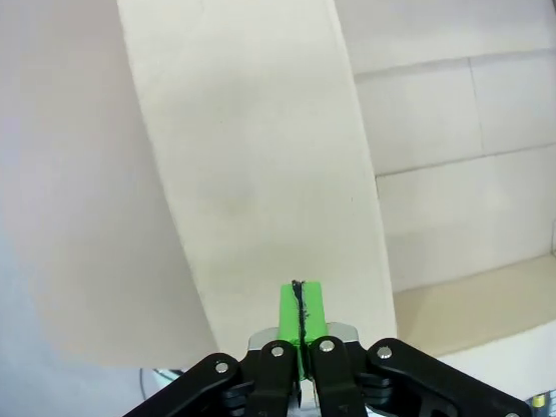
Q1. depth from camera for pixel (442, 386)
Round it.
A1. Approximately 0.08 meters.

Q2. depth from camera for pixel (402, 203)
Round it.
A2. Approximately 0.34 meters.

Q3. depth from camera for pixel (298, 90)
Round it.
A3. Approximately 0.21 meters.

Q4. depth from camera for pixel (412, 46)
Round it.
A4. Approximately 0.29 meters.

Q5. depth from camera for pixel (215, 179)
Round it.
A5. Approximately 0.20 meters.

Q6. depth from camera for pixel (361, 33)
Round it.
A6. Approximately 0.29 meters.

